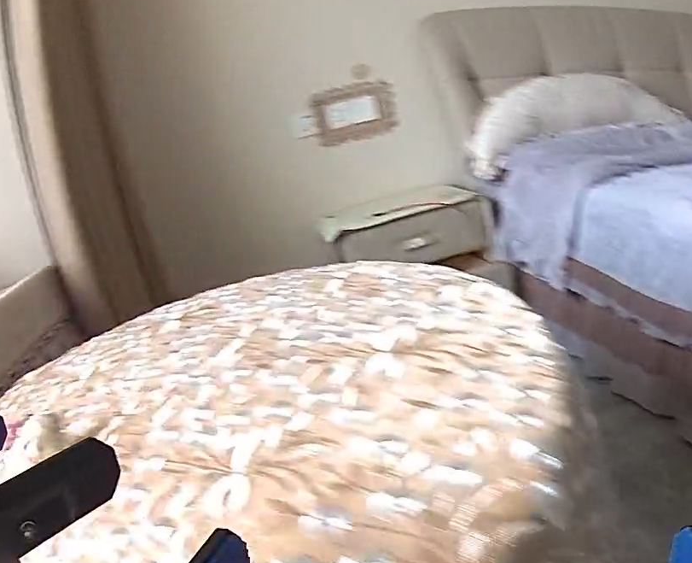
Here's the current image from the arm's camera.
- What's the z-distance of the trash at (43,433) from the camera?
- 1.3 feet
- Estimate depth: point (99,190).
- 4.4 feet
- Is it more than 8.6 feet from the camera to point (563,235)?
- no
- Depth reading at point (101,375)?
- 1.9 feet
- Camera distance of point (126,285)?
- 4.5 feet
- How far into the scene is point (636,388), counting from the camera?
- 3.3 feet
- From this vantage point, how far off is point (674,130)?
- 4.8 feet
